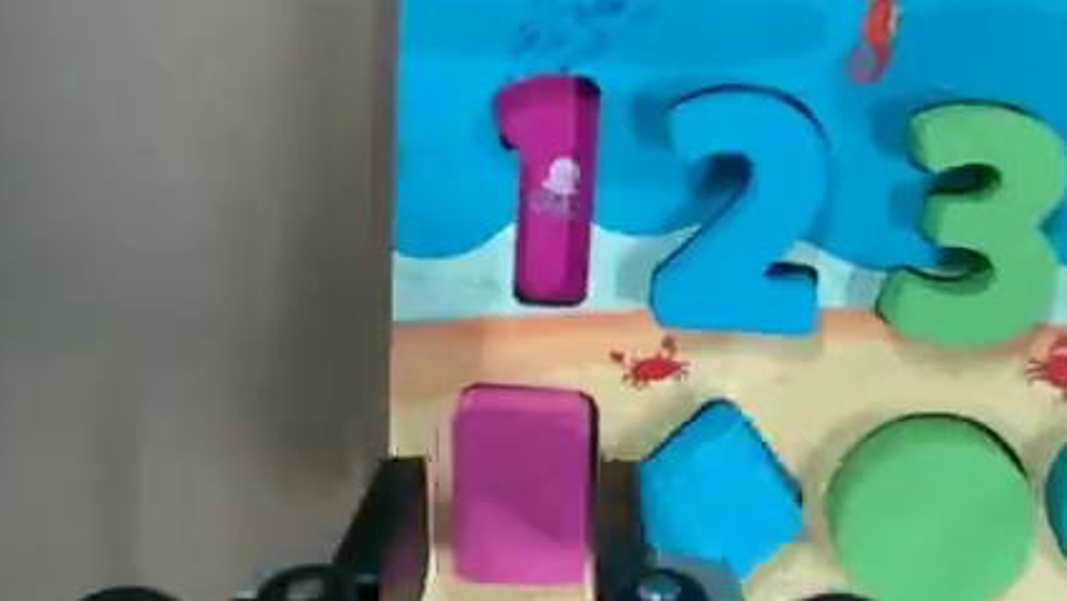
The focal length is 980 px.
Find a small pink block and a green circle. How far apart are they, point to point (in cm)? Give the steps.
Small pink block: at (523, 443), depth ≈ 17.4 cm
Green circle: at (932, 506), depth ≈ 17.5 cm
Offset in the image plane ≈ 7.4 cm
Depth offset = 17.5 − 17.4 = 0.1 cm
Total distance = √(offset in the image plane² + depth offset²) = √(7.4² + 0.1²) = 7.4 cm
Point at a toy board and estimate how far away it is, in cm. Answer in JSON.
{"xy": [881, 97], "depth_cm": 16.7}
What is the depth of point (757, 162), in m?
0.17
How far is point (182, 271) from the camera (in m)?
0.18
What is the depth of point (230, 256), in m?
0.18
